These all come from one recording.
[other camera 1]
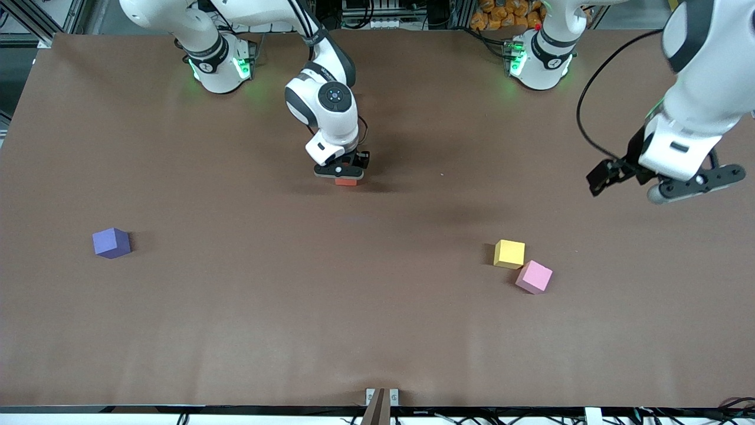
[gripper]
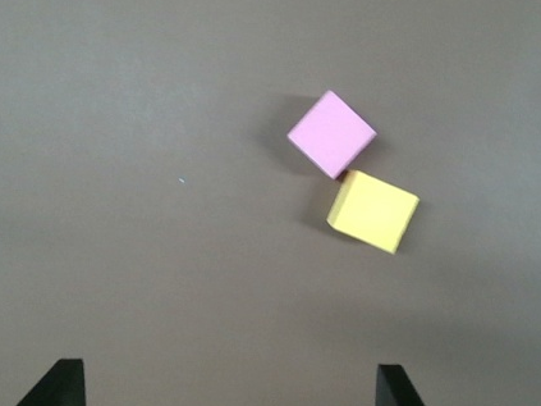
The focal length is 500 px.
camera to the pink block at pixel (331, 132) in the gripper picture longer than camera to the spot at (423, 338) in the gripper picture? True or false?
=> false
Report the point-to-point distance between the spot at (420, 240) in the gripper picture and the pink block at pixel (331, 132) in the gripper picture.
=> around 0.164 m
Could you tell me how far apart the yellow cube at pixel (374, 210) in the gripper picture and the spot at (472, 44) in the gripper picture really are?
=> around 0.213 m
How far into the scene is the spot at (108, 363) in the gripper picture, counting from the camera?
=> around 0.556 m
